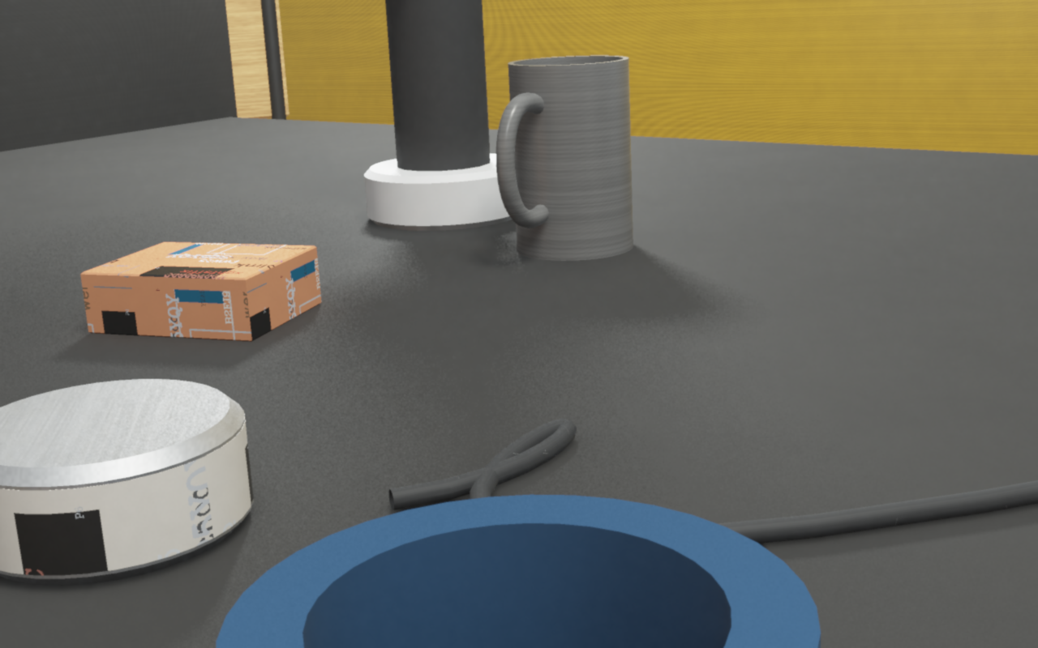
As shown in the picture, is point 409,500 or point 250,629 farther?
point 409,500

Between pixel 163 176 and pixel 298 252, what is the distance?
52.6cm

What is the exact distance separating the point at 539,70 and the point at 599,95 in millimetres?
35

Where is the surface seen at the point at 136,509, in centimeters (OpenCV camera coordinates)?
(-10.4, 5.1, 35.4)

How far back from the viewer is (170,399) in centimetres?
40.2

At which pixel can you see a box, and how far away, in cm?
[202, 291], 59.1 cm

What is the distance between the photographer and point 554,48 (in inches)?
147.25

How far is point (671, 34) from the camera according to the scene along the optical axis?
3.57 metres

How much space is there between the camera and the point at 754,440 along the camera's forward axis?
442 millimetres

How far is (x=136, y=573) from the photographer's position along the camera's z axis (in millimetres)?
361

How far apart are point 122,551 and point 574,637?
0.476ft

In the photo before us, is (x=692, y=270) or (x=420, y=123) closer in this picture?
(x=692, y=270)

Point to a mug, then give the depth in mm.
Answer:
[568, 157], 706 mm

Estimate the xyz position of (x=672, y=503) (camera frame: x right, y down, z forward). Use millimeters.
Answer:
(47, 54, 394)

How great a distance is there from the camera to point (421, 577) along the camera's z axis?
0.27 metres

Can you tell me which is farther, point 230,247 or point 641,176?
point 641,176

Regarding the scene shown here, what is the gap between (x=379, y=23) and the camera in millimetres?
3991

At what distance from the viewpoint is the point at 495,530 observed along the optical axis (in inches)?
10.59

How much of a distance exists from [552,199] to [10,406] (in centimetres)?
37.0
